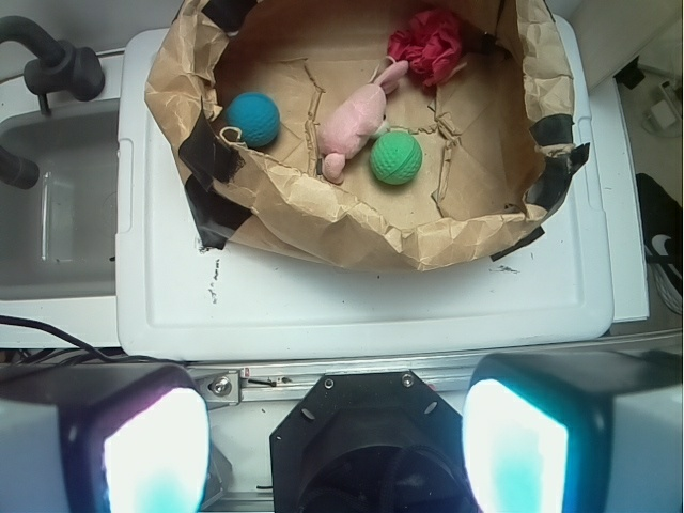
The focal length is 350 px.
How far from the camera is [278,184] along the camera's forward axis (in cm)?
19.4

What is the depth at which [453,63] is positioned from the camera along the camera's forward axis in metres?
0.29

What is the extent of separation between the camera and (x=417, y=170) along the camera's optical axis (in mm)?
288

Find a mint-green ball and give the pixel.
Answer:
[397,157]

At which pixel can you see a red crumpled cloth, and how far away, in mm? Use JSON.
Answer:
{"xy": [430, 44], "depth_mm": 288}

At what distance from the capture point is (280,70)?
31.9cm

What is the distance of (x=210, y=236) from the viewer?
1.012 ft

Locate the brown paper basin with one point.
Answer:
(321, 219)

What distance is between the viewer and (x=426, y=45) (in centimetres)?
29.0

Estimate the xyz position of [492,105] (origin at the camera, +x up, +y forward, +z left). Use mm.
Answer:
(133, 292, -143)

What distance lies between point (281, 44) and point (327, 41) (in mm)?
42

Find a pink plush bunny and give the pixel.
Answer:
(358,114)

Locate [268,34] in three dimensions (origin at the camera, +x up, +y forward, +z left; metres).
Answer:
(0.206, 0.310, 0.051)

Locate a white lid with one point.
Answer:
[353,304]

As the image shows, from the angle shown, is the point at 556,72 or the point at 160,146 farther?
the point at 160,146

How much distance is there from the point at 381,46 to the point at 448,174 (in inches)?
5.37

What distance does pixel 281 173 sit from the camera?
7.71 inches

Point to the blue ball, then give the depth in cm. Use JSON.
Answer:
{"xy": [252, 117], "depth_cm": 27.9}

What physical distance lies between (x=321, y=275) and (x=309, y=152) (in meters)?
0.11

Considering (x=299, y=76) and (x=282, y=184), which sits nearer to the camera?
(x=282, y=184)

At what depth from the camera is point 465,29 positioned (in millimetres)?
290

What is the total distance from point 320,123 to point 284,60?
0.07m

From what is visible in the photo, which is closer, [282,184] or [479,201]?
[282,184]
